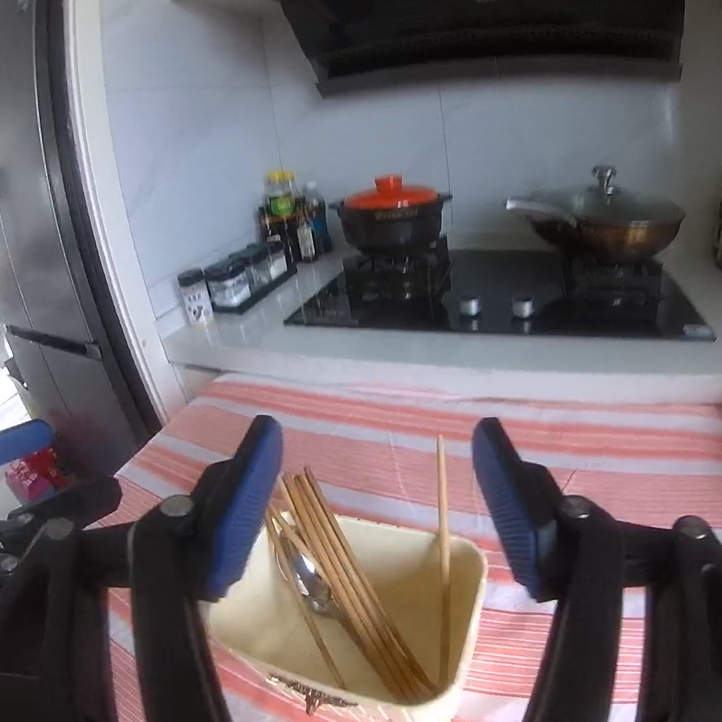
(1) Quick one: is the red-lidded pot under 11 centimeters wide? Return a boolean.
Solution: False
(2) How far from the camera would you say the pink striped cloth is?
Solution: 39.4 centimeters.
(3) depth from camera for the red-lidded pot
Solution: 77.6 centimeters.
